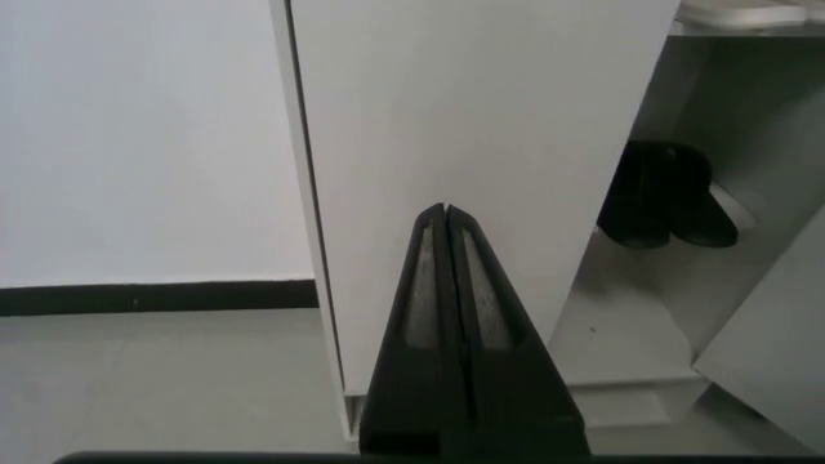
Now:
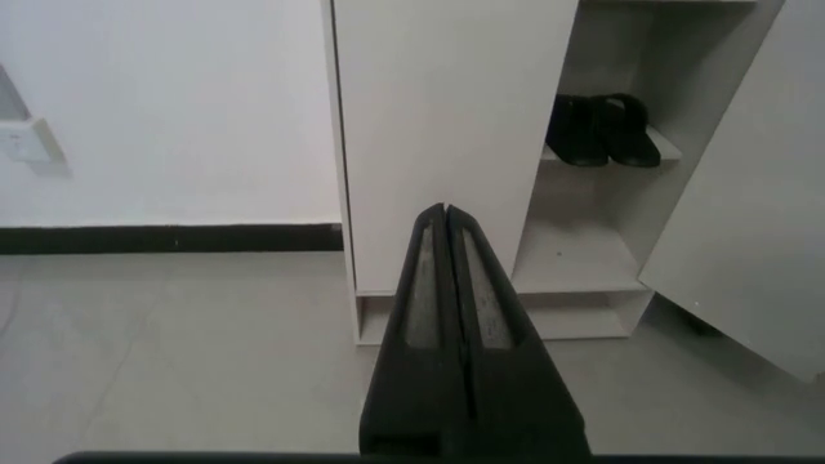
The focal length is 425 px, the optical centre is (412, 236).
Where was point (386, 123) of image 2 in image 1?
[373, 211]
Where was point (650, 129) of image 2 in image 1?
[714, 187]
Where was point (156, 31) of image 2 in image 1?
[87, 63]
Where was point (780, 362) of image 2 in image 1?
out of view
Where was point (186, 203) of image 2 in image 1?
[143, 258]
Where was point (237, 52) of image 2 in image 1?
[192, 87]
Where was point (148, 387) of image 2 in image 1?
out of view
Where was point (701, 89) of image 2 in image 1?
[797, 144]
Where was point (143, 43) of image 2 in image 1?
[72, 77]
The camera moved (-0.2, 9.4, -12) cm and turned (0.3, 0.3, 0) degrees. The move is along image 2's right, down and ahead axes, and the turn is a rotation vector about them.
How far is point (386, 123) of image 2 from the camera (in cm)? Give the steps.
In image 1: (373, 211)
Lens distortion: small
Without the rotation = (373, 211) rotated by (-0.3, -0.3, 0) degrees = (371, 213)
Parallax in y = 213 − 123 = 90 px
Pixels from centre = 213 − 236 = -23 px
Depth = (focal length × move down − pixels from centre × move ahead) / parallax = (425 × 9.4 − (-23) × (-12)) / 90 = (3995 − 276) / 90 = 3719 / 90 = 41.3 cm
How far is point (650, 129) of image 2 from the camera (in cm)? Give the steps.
In image 1: (714, 187)
Lens distortion: small
Without the rotation = (714, 187) rotated by (-0.3, -0.3, 0) degrees = (710, 189)
Parallax in x = 710 − 650 = 60 px
Pixels from centre = 710 − 412 = 298 px
Depth = (focal length × move right − pixels from centre × move ahead) / parallax = (425 × (-0.2) − 298 × (-12)) / 60 = (-85 − (-3576)) / 60 = 3491 / 60 = 58.2 cm
